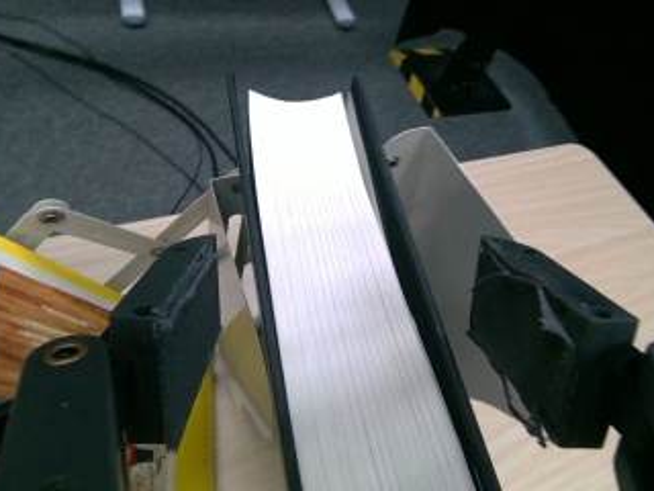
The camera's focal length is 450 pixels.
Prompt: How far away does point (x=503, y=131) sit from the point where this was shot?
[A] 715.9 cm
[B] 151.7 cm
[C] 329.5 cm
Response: B

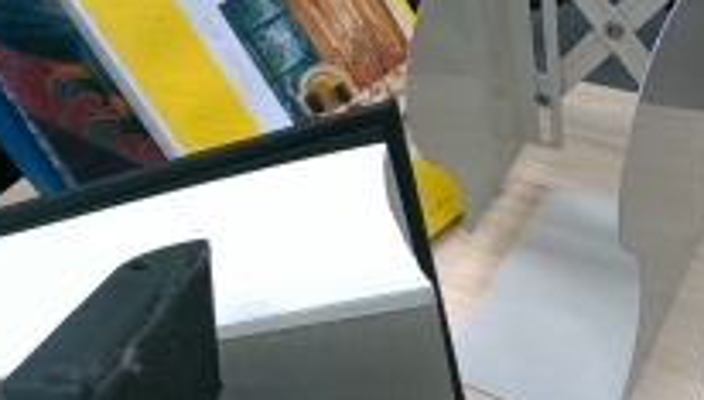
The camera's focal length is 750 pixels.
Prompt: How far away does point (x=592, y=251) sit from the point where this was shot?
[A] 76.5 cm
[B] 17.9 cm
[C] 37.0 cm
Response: C

